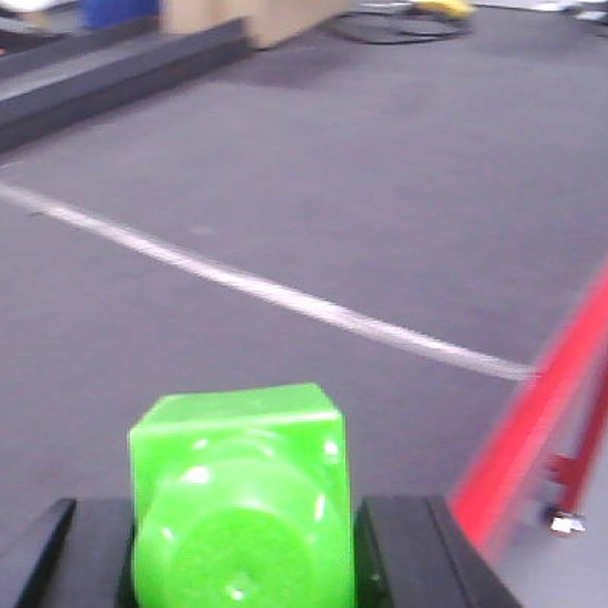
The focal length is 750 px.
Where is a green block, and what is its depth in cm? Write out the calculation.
Position in the image: (239, 457)
Endpoints: (131, 564), (355, 555)
Span in the image = √((355 - 131)² + (564 - 555)²) = 224 px
Real span ≈ 3.0 cm
Depth = focal length × real span / span in the image = 750 × 3.0 / 224 = 10.0 cm
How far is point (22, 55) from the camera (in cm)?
159.4
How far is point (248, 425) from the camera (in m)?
0.11
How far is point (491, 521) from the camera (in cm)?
57.5
